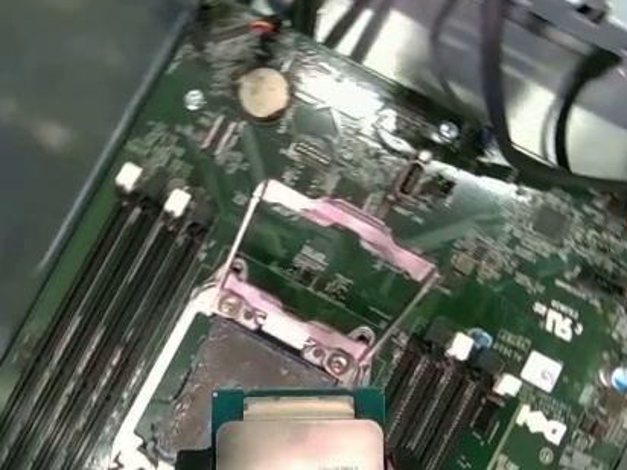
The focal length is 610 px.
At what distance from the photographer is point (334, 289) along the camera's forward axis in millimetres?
235

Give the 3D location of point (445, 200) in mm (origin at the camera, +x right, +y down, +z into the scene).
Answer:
(51, -14, 241)

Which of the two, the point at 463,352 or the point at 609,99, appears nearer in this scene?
the point at 463,352

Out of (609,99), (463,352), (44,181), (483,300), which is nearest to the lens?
(44,181)

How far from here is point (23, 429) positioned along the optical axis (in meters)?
0.221

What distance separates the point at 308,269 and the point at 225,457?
9.7cm

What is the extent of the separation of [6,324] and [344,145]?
146 millimetres

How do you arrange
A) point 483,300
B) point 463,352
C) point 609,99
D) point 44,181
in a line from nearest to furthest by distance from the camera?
point 44,181 < point 463,352 < point 483,300 < point 609,99

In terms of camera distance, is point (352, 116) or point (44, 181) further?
point (352, 116)

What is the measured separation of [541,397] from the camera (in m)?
0.237

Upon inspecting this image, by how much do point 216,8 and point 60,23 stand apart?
0.319 feet

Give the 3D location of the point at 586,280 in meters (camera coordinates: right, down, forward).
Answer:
(0.105, 0.018, 0.242)

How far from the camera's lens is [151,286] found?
22.9cm

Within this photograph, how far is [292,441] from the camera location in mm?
151

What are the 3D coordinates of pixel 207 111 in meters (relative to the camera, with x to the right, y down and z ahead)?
(-0.042, -0.049, 0.237)

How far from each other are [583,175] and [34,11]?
7.77 inches

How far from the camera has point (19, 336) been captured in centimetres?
22.4

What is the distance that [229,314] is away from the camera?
22.4cm

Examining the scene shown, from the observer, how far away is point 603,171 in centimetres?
25.9

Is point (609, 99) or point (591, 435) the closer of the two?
point (591, 435)

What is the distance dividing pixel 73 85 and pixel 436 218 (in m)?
0.141

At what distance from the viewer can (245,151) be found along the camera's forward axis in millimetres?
237

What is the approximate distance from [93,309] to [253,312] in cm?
6.1
